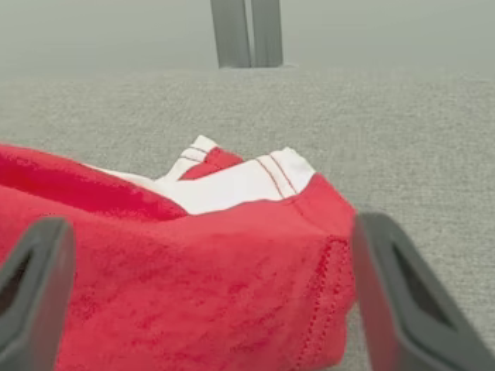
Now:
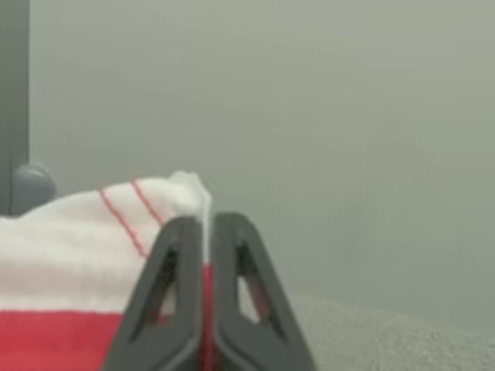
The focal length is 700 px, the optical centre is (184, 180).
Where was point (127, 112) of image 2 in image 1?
[365, 1]
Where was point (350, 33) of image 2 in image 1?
out of view
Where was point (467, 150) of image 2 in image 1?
out of view
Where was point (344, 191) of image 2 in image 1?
out of view
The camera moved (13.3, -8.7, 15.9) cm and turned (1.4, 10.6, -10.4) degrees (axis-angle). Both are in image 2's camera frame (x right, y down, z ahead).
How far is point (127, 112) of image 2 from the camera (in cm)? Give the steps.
In image 1: (365, 1)
Lens distortion: small
With the camera's turn undone = (365, 1) rotated by (-1.4, -10.6, 10.4) degrees = (258, 47)
Disparity in x = 258 − 127 = 131 px
Pixels from centre = 258 − 184 = 74 px
Depth = (focal length × move right − pixels from centre × move ahead) / disparity = (700 × 13.3 − 74 × 15.9) / 131 = (9310 − 1176.6) / 131 = 8133.4 / 131 = 62.1 cm
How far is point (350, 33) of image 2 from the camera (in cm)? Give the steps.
In image 1: out of view, so can't triangulate
Depth ≈ 54.4 cm
